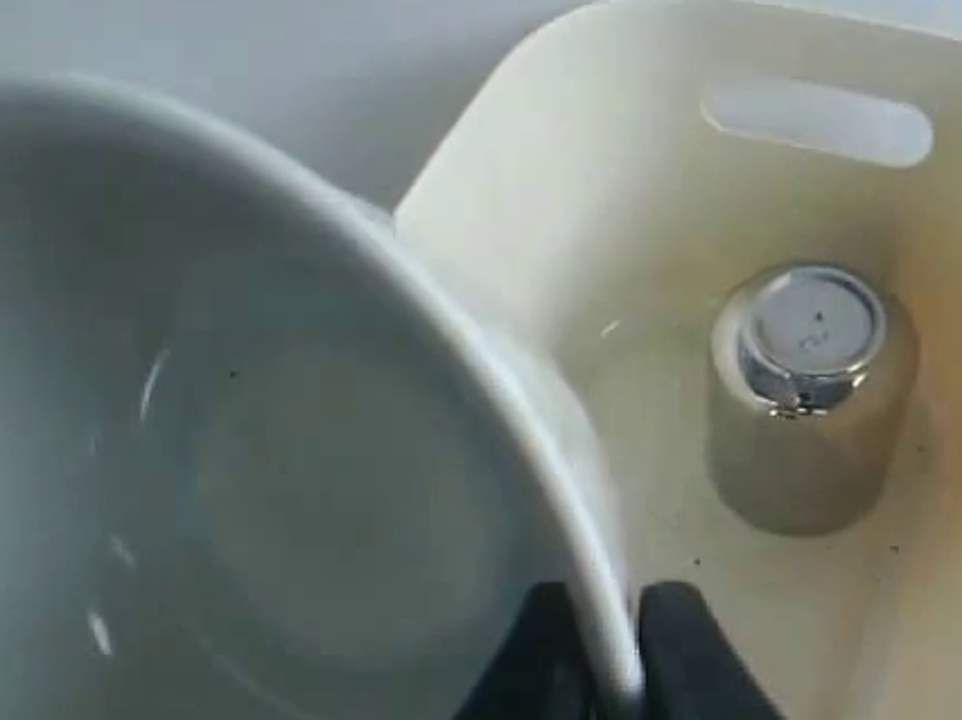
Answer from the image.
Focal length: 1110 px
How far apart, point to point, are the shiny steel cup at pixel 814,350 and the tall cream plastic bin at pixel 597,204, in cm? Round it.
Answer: Roughly 10 cm.
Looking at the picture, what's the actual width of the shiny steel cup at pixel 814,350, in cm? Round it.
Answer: Roughly 6 cm.
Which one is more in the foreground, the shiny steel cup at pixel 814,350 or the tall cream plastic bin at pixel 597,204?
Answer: The shiny steel cup.
